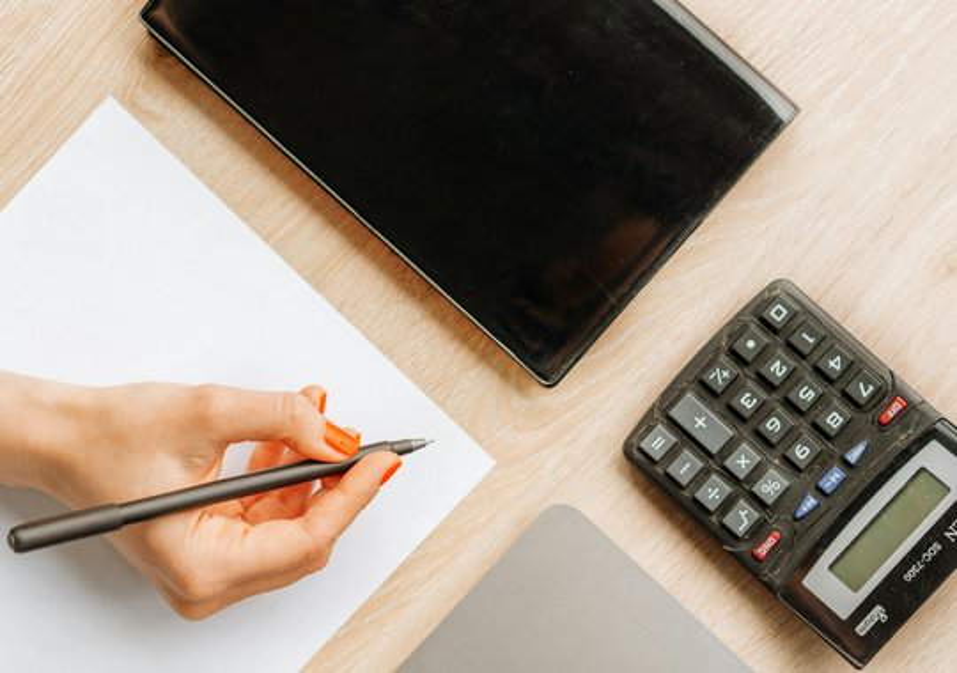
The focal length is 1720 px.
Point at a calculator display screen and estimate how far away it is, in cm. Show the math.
Pixel: (888, 528)
Edge pixels: (840, 580), (936, 479)
Size in pixels = √((936 − 840)² + (580 − 479)²) = 139 px
True size ≈ 5.3 cm
Depth = focal length × true size / size in pixels = 1720 × 5.3 / 139 = 65.6 cm
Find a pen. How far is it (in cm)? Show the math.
Pixel: (185, 500)
Edge pixels: (7, 542), (429, 440)
Size in pixels = √((429 − 7)² + (542 − 440)²) = 434 px
True size ≈ 15.2 cm
Depth = focal length × true size / size in pixels = 1720 × 15.2 / 434 = 60.2 cm
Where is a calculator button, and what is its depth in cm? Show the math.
Pixel: (700, 424)
Edge pixels: (677, 402), (723, 445)
Size in pixels = √((723 − 677)² + (445 − 402)²) = 63 px
True size ≈ 2.4 cm
Depth = focal length × true size / size in pixels = 1720 × 2.4 / 63 = 65.5 cm
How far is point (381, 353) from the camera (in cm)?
67.8
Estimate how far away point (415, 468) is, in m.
0.675
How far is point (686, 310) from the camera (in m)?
0.674
